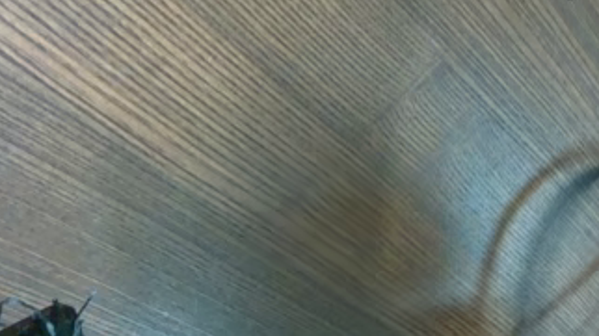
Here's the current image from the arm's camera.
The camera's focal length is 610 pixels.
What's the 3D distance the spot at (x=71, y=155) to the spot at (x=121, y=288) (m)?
0.059 meters.
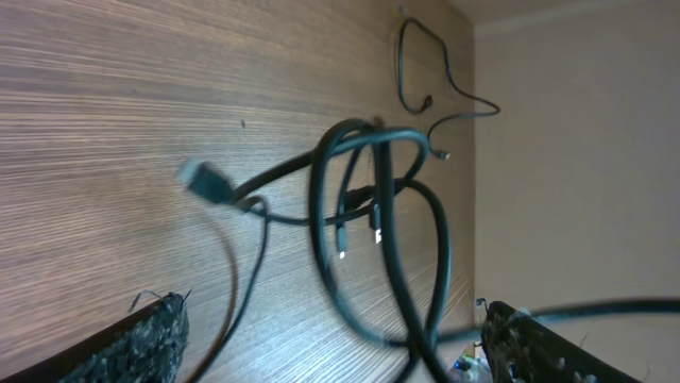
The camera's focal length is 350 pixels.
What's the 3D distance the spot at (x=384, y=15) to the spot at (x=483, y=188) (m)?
0.508 meters.
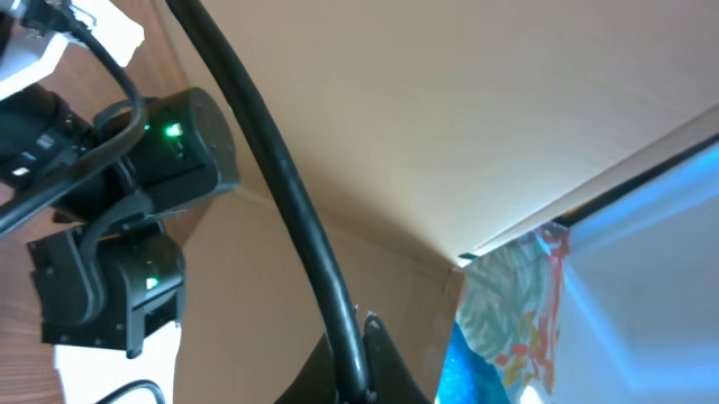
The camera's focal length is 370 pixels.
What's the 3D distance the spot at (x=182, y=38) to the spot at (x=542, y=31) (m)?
0.560 meters.
